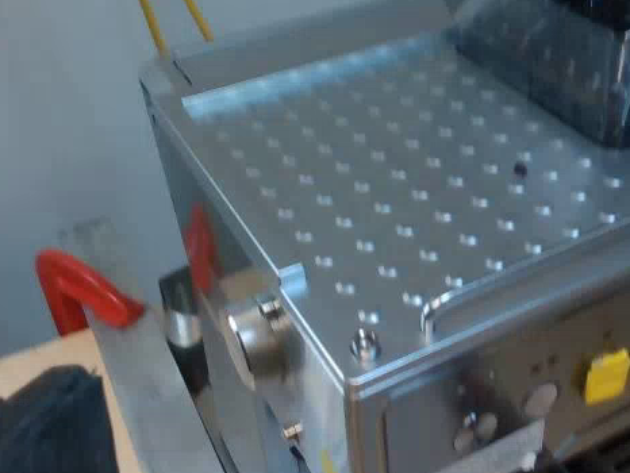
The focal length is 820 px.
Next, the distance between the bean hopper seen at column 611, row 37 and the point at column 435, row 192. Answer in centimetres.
9.4 centimetres
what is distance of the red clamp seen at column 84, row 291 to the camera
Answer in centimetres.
67.7 centimetres
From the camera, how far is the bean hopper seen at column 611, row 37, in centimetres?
32.5 centimetres
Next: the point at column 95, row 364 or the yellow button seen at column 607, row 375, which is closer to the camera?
the yellow button seen at column 607, row 375
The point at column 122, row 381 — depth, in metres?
0.627 metres
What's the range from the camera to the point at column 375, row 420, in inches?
10.6 inches
